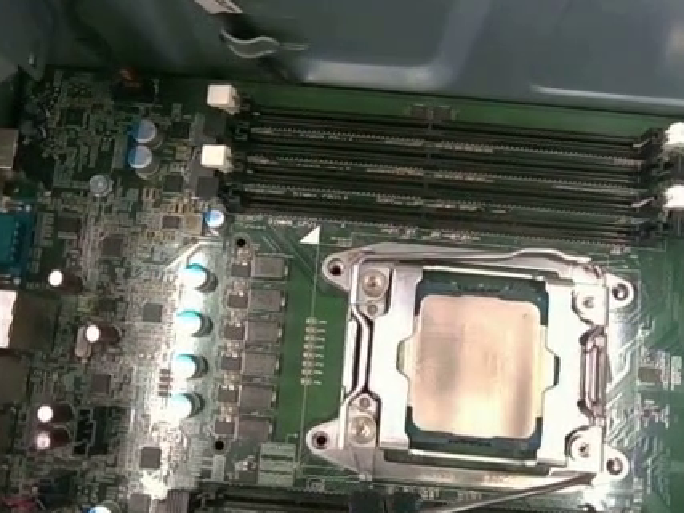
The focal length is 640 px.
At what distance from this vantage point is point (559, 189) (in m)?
0.212

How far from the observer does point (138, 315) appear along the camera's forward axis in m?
0.208

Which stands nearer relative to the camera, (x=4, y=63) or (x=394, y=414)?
(x=4, y=63)

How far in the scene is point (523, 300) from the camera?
0.206 metres

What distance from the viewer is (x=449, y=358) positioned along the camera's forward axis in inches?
7.80

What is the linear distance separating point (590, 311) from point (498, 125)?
68 mm

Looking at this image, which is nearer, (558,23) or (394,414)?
(558,23)

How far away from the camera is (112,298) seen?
0.208 meters

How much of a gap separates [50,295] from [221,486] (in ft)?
0.272

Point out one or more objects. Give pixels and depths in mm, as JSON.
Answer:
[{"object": "cpu cover", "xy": [388, 366], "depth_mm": 199}, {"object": "thin locking lever", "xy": [505, 491], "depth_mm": 197}]

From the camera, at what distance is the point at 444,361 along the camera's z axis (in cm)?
19.8

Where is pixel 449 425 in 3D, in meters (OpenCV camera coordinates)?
(0.033, 0.052, 0.194)

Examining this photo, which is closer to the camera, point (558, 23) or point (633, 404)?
point (558, 23)

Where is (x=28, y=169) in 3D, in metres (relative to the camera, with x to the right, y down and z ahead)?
(-0.099, -0.027, 0.200)

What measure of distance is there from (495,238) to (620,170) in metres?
0.047

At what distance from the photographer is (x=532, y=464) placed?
0.638 feet

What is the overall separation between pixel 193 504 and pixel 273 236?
87mm

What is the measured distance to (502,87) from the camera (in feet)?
0.703
